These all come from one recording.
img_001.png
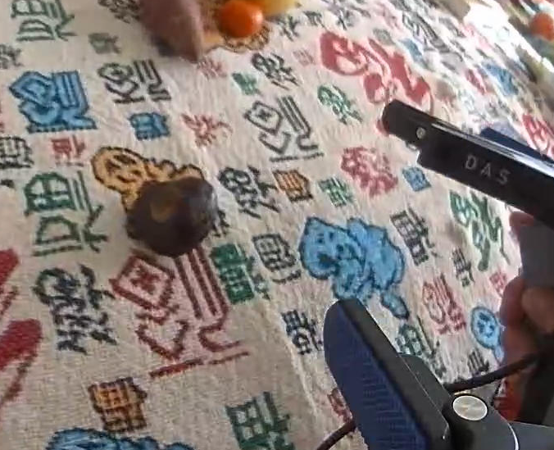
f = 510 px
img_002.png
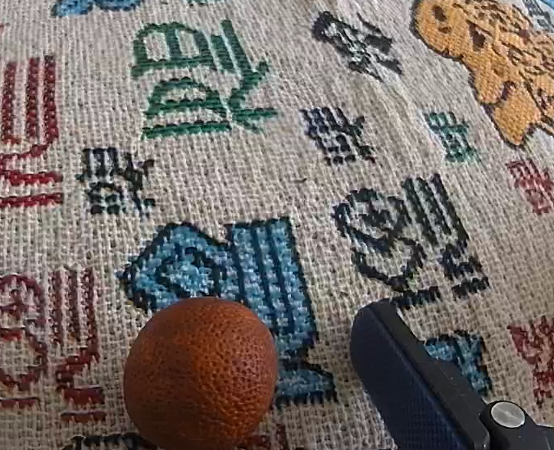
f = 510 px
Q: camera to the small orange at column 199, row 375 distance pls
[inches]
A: That's 3.3 inches.
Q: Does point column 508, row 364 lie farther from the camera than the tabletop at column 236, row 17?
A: no
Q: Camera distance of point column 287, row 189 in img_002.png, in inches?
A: Looks like 5.5 inches.
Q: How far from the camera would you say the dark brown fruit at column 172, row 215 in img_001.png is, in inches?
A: It's about 9.3 inches away.
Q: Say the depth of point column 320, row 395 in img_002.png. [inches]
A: Somewhere near 4.5 inches.
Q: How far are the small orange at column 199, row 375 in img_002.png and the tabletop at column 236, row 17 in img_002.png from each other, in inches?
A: Roughly 5.5 inches in a straight line.
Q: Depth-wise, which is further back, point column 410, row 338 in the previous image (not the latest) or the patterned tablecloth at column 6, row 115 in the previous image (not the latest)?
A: Point column 410, row 338 in the previous image (not the latest).
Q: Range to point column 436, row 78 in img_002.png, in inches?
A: It's about 7.1 inches away.
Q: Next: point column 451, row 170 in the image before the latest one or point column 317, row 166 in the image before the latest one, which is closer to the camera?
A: That's point column 451, row 170 in the image before the latest one.
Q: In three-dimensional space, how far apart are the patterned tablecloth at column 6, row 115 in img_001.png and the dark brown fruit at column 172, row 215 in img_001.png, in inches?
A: My estimate is 4.5 inches.
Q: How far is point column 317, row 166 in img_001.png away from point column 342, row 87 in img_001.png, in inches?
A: About 4.0 inches.
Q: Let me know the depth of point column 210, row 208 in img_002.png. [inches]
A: Maybe 5.2 inches.
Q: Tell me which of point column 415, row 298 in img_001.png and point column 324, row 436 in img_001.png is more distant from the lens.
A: The more distant is point column 415, row 298 in img_001.png.
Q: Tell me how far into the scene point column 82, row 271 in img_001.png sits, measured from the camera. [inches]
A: The camera is 8.7 inches from point column 82, row 271 in img_001.png.
